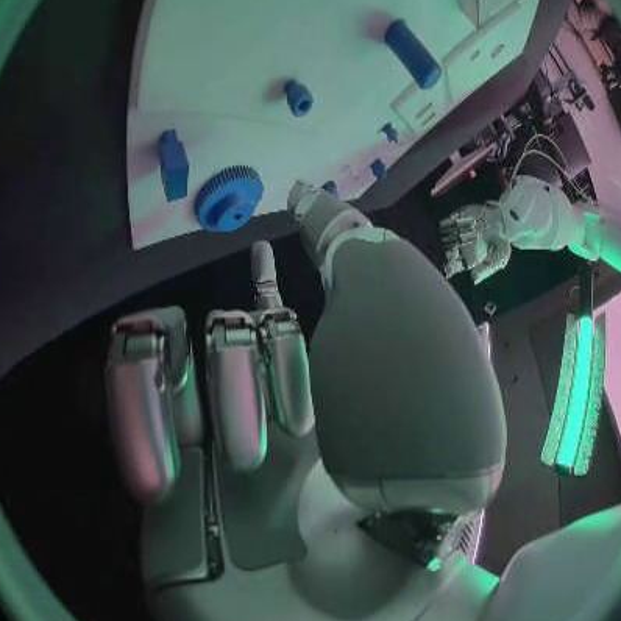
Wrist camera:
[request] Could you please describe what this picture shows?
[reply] A robot hand is seen close up in front of a pale surface holding several blue parts, with another robot hand and a glowing green light strip off to the right.
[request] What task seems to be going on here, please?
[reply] Possibly handling or sorting blue parts
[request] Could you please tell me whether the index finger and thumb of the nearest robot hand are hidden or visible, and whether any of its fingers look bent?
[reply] The thumb is visible, and some of the fingers look bent.
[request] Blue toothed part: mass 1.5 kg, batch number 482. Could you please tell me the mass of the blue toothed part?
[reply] 1.5 kg
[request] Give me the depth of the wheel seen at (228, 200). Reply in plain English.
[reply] 146 mm, roughly.
